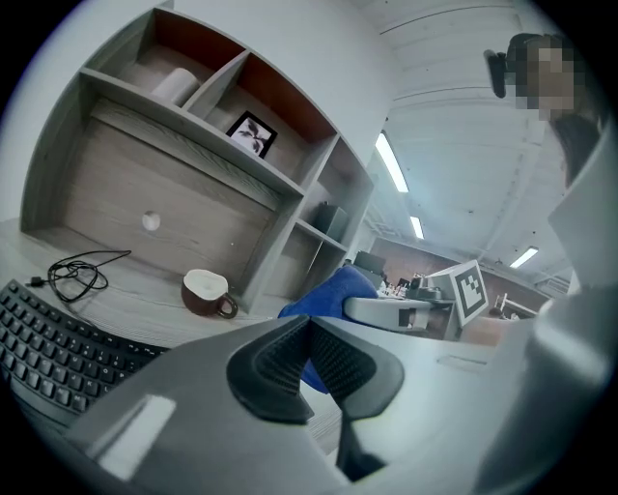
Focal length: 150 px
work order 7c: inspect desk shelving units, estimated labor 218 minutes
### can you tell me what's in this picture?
it's a fisheye view from a gripper at an office desk with a keyboard, a coiled black cable, a mug and a shelf unit holding a framed picture, with more of the office and a person with a blurred face off to the right.

### If I'm looking through this camera, how far away is the point @ (332, 294)? [centimetres] Leave out the unit.
17.3

### The surface at (342, 278) further away than the surface at (278, 155)?
no

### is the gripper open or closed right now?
it looks closed, with the tips of the black fingers touching.

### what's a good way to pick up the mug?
by the handle, keeping it upright

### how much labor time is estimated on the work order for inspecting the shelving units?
the estimated labor is 218 minutes.

